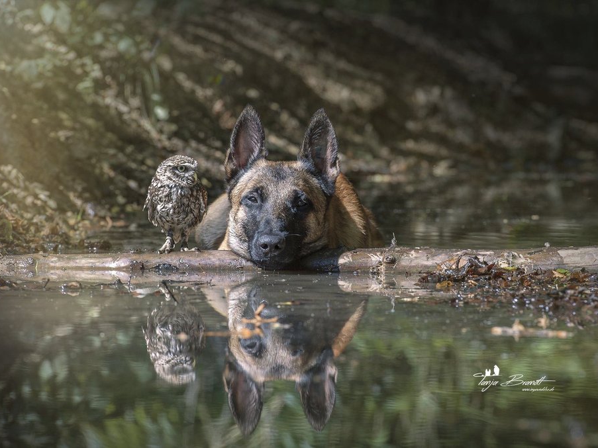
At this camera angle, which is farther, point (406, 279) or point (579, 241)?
point (579, 241)

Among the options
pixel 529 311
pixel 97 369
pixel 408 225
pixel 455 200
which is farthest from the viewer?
pixel 455 200

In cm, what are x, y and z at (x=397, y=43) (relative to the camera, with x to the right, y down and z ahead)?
(264, -486, 2443)

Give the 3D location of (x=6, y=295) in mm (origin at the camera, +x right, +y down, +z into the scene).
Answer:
(-2080, 509, 6460)

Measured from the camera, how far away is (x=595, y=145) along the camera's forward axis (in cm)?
2265

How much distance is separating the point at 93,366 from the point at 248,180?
12.1 ft

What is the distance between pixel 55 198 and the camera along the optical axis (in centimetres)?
1181

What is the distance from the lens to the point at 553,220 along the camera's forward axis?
1191 cm

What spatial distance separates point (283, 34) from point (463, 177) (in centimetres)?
612

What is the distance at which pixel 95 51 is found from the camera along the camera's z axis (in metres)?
16.1

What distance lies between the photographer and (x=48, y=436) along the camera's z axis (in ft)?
12.3

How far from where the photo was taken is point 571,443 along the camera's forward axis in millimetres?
3606

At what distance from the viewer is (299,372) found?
14.9ft

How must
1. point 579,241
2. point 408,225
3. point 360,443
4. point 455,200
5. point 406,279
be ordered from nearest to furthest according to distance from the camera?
1. point 360,443
2. point 406,279
3. point 579,241
4. point 408,225
5. point 455,200

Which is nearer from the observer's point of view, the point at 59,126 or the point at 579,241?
the point at 579,241

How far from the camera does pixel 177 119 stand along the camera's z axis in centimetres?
1610

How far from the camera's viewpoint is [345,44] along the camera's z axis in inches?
911

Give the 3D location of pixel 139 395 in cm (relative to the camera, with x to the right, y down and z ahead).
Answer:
(-74, 79, 419)

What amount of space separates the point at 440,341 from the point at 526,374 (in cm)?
71

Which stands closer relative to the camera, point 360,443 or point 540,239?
point 360,443

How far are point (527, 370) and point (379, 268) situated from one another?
9.95ft

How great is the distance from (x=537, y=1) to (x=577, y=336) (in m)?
26.6

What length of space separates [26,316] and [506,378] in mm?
3029
